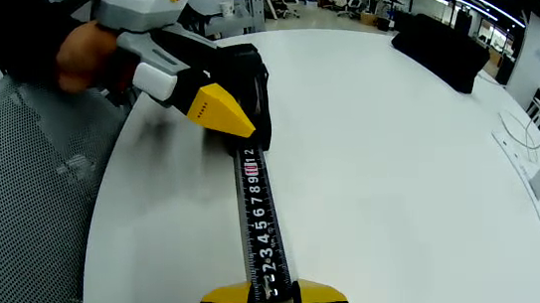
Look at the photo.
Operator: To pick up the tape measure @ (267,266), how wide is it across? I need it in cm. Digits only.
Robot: 2.4
